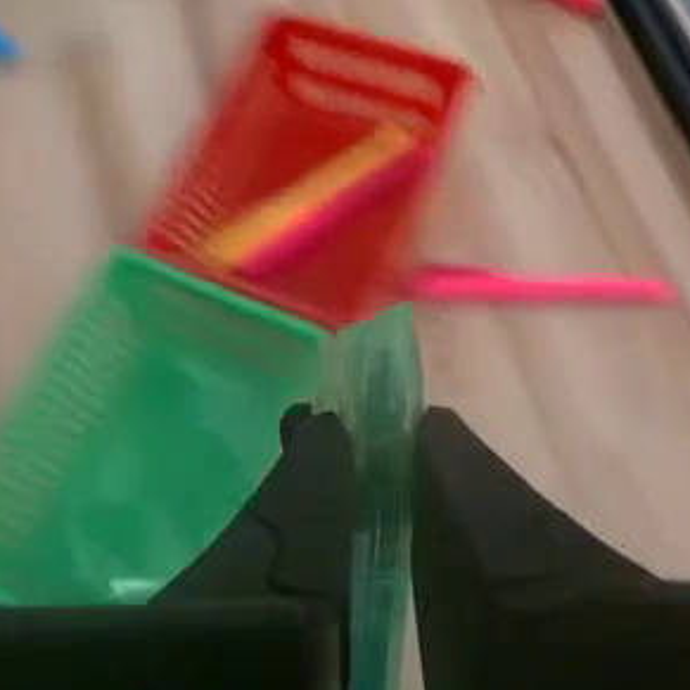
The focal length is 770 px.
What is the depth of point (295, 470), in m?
0.084
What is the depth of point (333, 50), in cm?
40.1
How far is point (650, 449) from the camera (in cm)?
35.2
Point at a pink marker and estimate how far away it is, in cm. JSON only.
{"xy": [444, 283], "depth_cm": 38.5}
